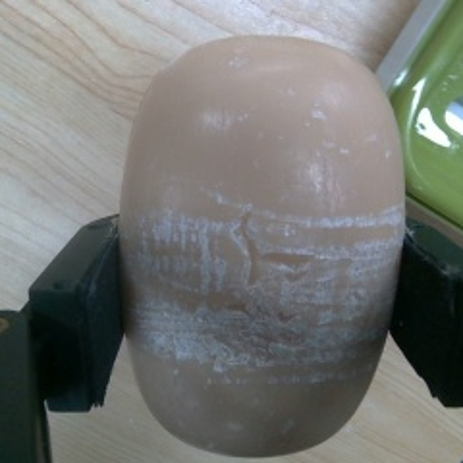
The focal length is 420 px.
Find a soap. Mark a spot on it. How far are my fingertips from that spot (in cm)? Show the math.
Where the fingertips would meet: at (262, 255), depth ≈ 11.2 cm
Soap: at (263, 240), depth ≈ 6.7 cm
Ahead = object depth - fingertip depth = 6.7 - 11.2 = -4.5 cm
Right of the fingertips ≈ -0.3 cm
Down from the fingertips ≈ -0.5 cm
Straight-line distance = √(ahead² + right² + down²) = √((-4.5)² + (-0.3)² + (-0.5)²) = 4.5 cm
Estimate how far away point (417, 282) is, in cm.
8.0
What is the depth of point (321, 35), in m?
0.132
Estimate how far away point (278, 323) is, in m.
0.072
